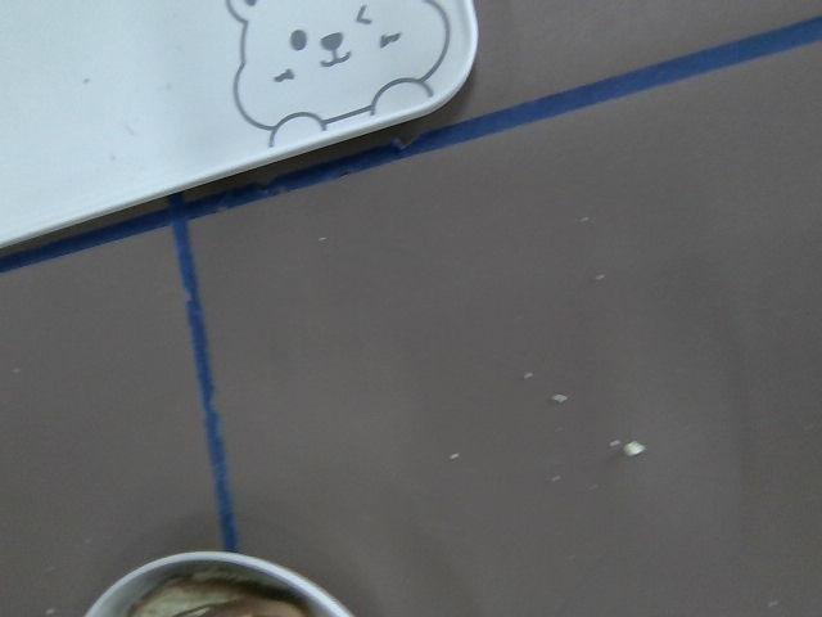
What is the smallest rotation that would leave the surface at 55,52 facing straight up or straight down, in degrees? 2°
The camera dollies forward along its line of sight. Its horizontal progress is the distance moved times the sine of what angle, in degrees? 15°
